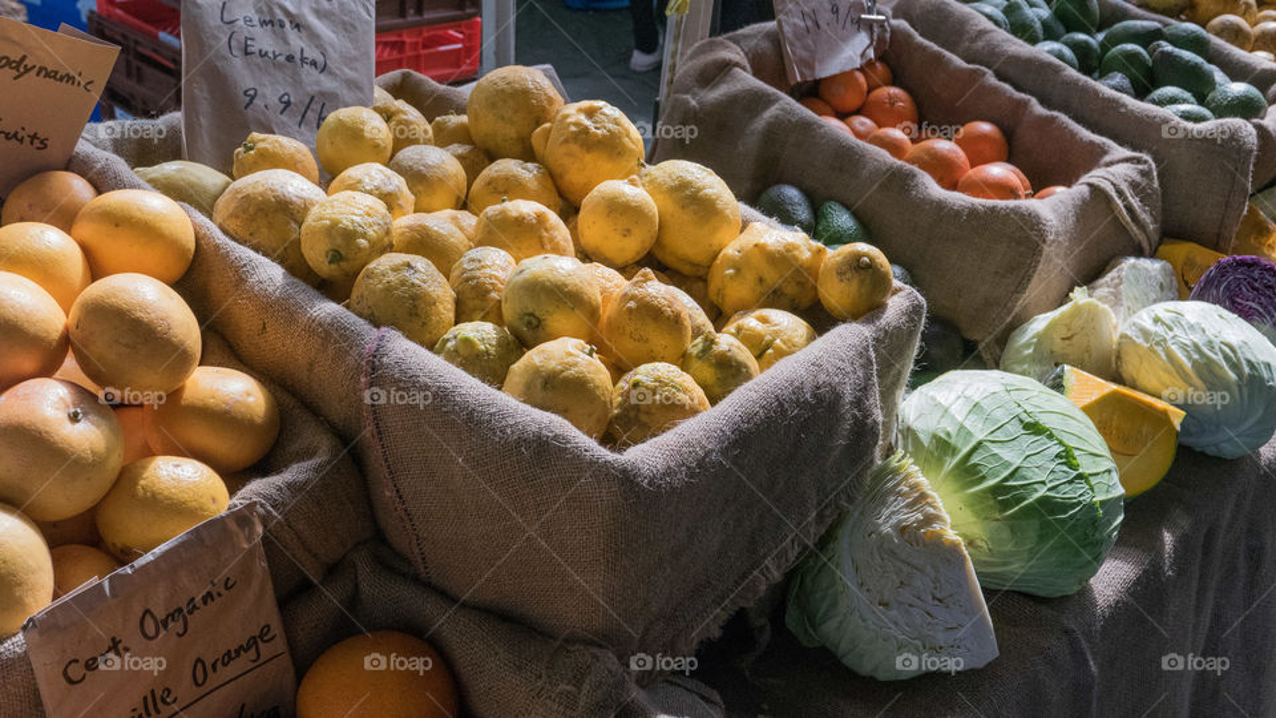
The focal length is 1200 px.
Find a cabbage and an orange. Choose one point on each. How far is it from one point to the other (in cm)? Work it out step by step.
Cabbage: pixel (893, 584), depth ≈ 84.1 cm
Orange: pixel (215, 420), depth ≈ 74.3 cm
Offset in the image plane ≈ 45.8 cm
Depth offset = 84.1 - 74.3 = 9.8 cm
Total distance = √(offset in the image plane² + depth offset²) = √(45.8² + 9.8²) = 46.8 cm
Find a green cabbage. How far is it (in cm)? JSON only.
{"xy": [1016, 478], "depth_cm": 88.2}
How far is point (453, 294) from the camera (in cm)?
80.9
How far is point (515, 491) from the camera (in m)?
0.70
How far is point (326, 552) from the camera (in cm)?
77.8
